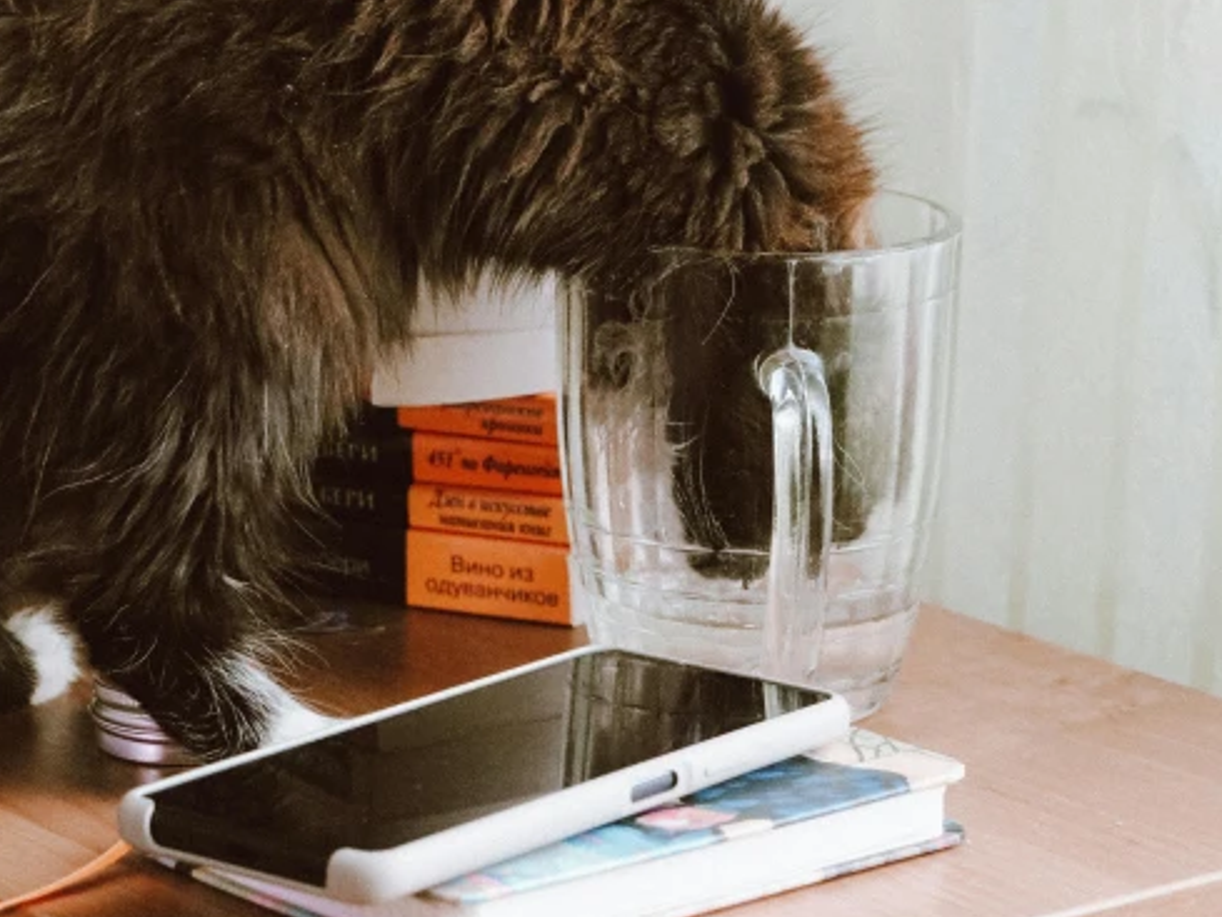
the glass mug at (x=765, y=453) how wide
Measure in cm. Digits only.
8.2
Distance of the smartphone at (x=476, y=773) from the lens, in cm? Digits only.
68.0
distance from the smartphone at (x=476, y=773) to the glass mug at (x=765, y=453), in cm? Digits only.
10.8
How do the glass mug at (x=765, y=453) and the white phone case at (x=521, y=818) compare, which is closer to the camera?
white phone case
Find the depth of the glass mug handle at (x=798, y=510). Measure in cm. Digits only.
74.1
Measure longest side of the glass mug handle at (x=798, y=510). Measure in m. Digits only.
0.069
